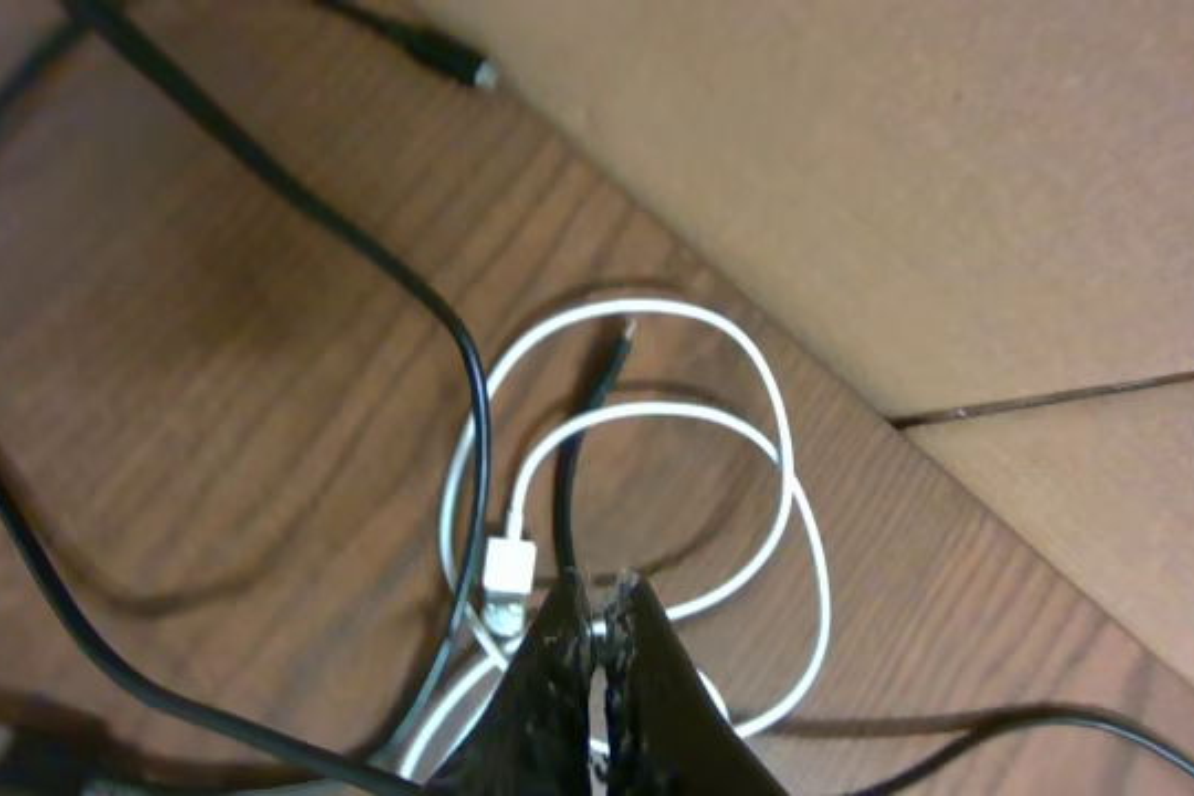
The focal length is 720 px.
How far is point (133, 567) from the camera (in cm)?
18.7
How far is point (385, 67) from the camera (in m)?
0.226
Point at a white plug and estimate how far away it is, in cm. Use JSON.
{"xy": [509, 567], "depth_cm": 20.7}
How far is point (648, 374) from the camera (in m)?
0.229
